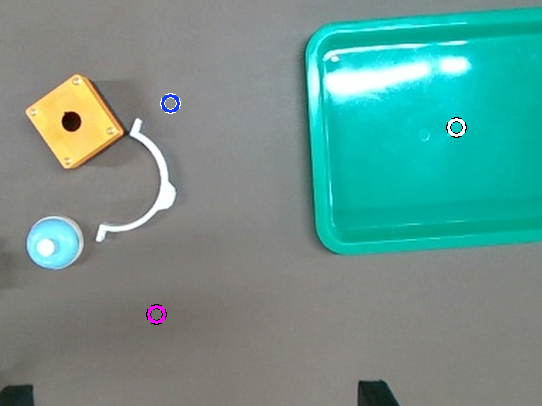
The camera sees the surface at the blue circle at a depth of 63.9 centimeters.
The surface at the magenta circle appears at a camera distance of 66.5 centimeters.
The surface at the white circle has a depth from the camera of 66.0 centimeters.
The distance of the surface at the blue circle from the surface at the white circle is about 33.8 centimeters.
